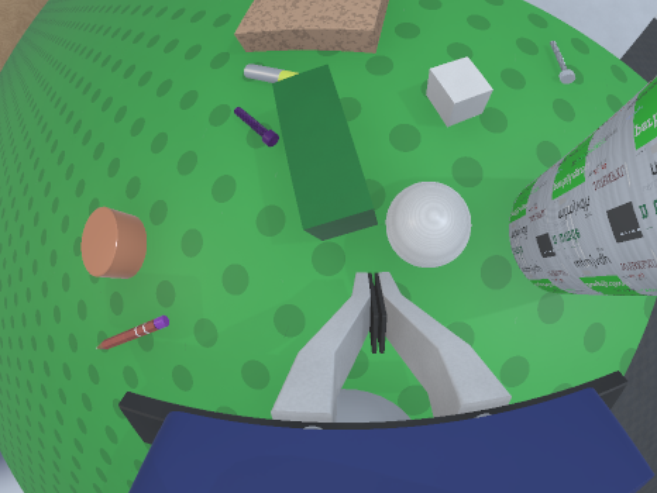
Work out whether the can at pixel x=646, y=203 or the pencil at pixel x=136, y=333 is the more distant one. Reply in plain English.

Probably the pencil.

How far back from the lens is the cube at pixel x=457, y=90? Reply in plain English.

Roughly 13.0 cm.

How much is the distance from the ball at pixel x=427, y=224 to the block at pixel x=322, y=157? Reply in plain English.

Approximately 5.5 cm.

